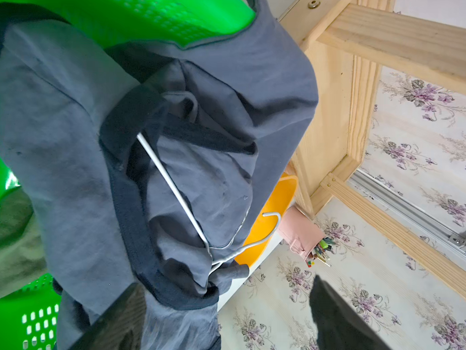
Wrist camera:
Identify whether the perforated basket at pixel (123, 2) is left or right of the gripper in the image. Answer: left
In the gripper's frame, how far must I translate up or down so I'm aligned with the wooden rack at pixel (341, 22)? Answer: up by 10.6 centimeters
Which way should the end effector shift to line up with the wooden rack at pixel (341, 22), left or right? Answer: right
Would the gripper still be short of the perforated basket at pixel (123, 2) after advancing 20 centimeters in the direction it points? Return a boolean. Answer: false
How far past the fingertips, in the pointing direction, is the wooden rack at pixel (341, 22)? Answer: ~23.3 centimeters
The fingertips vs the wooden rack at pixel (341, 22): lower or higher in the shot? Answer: lower
